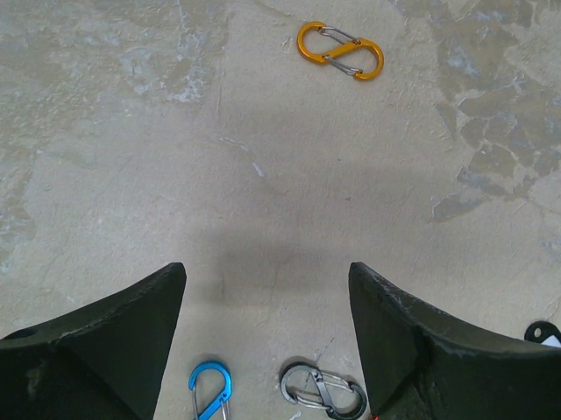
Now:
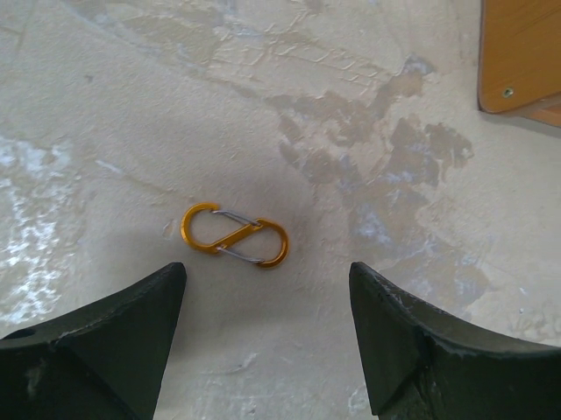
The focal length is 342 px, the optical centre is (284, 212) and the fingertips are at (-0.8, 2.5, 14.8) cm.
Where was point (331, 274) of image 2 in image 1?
[420, 96]
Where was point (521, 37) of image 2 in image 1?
out of view
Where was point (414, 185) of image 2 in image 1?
[504, 25]
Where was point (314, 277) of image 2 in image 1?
[404, 97]
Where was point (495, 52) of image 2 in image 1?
out of view
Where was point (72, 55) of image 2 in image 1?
out of view
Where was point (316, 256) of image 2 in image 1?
[406, 79]
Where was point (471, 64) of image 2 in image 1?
out of view
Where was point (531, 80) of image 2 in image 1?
out of view
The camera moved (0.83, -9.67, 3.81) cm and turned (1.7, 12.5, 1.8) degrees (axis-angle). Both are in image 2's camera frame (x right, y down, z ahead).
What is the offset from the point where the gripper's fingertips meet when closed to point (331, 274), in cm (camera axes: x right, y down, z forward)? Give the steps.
Same point in image 1: (420, 96)
Lens distortion: small
Corrected for the turn = (420, 96) rotated by (-1.7, -12.5, -1.8) degrees = (335, 111)
Shift in y = 111 − 274 = -163 px
Pixels from centre = 111 − 212 = -101 px
Depth = (focal length × move down − pixels from centre × move ahead) ÷ shift = (342 × (-9.67) − (-101) × 3.81) ÷ (-163) = (-3307.14 − (-384.81)) ÷ (-163) = -2922.33 ÷ (-163) = 17.9 cm
Right of the camera = (x − centre x) × depth ÷ focal length = (331 − 284) × 17.9 ÷ 342 = 2.5 cm
Down from the camera = (y − centre y) × depth ÷ focal length = (274 − 212) × 17.9 ÷ 342 = 3.2 cm
Offset = (right, down, depth) − fingertips = (2.5, 3.2, 17.9) − (-0.8, 2.5, 14.8) = (3.3, 0.7, 3.1) cm
Would the fingertips close on that exact spot? no
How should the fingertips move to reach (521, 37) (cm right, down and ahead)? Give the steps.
Same point in image 1: out of view, so can't triangulate
Depth by eye ≈ 19.1 cm
Right of the camera ≈ 13.4 cm
Down from the camera ≈ -10.0 cm
Offset = (right, down, depth) − fingertips = (13.4, -10.0, 19.1) − (-0.8, 2.5, 14.8) = (14.2, -12.5, 4.3) cm
Would the fingertips close on that exact spot? no
